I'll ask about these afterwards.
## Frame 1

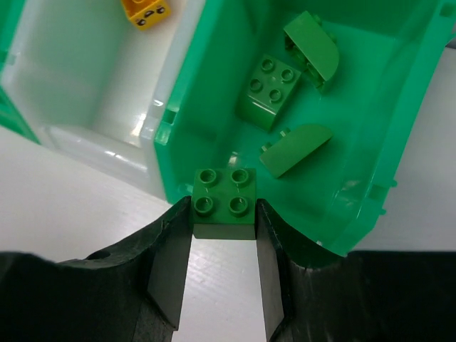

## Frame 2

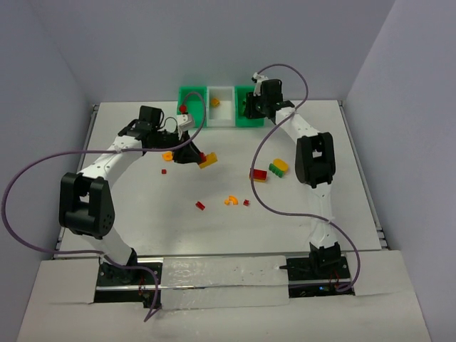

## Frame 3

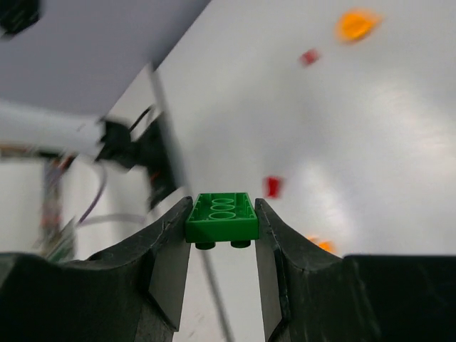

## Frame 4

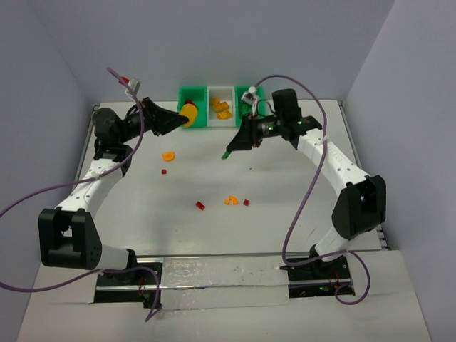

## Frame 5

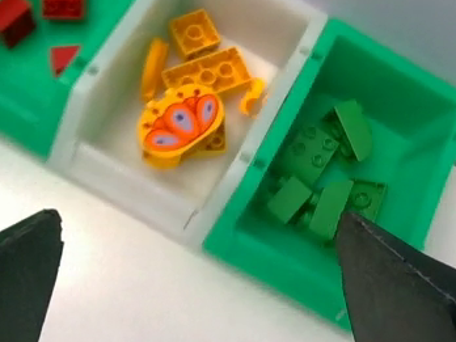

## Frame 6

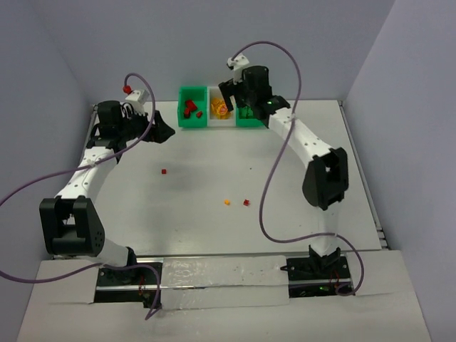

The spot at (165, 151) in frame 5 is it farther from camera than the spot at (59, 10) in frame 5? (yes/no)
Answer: No.
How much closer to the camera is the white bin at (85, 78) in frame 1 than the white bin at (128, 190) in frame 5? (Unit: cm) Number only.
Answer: 11.8
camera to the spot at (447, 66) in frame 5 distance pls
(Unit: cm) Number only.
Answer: 35.5
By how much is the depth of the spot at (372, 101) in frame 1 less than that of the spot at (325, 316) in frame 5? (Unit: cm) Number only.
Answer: 16.0
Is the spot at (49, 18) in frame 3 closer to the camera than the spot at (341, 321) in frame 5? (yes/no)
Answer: No.
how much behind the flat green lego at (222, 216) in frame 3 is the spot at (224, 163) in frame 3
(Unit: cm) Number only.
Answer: 38.9
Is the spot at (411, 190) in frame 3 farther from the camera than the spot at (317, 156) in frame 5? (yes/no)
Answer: No.
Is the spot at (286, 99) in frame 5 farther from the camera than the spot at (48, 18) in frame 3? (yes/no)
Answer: No.
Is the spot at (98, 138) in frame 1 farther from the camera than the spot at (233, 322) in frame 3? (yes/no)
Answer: No.
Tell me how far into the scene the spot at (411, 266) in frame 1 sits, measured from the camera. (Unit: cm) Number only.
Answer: 3.3
